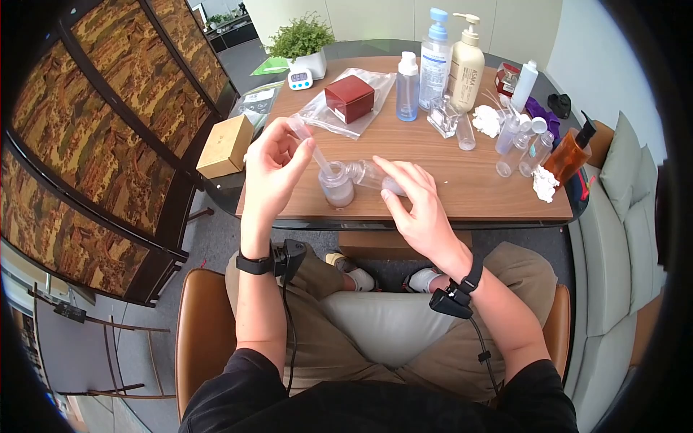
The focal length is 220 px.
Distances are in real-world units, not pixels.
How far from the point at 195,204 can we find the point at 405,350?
1452 millimetres

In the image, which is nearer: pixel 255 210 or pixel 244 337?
pixel 255 210

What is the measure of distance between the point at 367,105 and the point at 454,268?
1.221 feet

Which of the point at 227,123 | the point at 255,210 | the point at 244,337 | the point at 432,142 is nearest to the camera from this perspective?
the point at 255,210

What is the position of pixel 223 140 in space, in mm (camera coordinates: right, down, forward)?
(-276, -187, 479)

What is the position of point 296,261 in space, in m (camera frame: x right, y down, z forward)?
(-0.056, 0.068, 0.318)

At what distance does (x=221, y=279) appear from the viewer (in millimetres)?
462

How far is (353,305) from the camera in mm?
558

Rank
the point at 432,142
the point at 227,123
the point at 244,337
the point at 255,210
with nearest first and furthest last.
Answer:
1. the point at 255,210
2. the point at 244,337
3. the point at 432,142
4. the point at 227,123

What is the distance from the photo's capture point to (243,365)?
0.813ft

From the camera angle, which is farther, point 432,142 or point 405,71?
point 432,142

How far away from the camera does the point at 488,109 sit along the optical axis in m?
0.386

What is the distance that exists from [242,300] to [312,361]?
23.4 cm

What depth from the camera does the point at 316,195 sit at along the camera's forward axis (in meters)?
0.396

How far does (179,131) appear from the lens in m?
1.080

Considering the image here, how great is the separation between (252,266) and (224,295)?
0.803 feet

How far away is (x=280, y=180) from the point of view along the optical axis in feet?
0.812

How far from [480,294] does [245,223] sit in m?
0.355

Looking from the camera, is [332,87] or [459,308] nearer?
[459,308]

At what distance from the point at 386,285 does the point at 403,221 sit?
25.81 inches

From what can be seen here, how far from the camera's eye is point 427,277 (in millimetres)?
718

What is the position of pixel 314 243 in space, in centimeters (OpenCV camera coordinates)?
(-9.8, 13.5, 106.6)

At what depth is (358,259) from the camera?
98.0 cm
